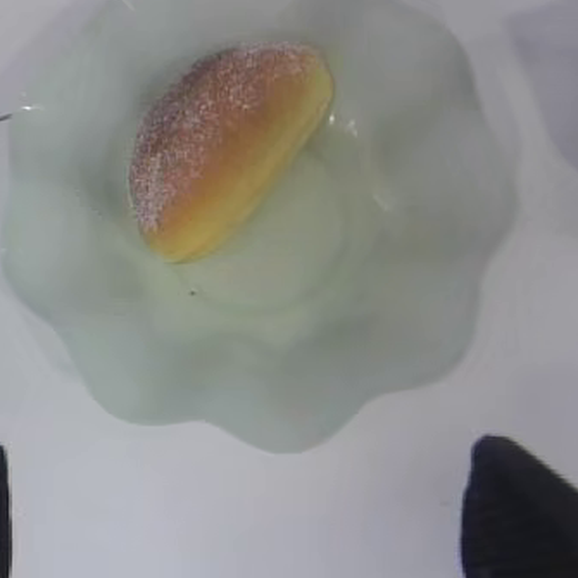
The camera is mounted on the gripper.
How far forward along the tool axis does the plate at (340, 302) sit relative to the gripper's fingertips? 10.6 inches in the pointing direction.
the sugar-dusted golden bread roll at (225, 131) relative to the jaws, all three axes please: Travel 0.1 inches left, 0.1 inches up and 9.9 inches forward.
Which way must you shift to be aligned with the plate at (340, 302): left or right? My answer: right.
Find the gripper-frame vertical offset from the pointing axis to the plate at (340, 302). The up/down offset of the plate at (340, 302) from the tool axis, in the tool frame, is 3.3 inches down.
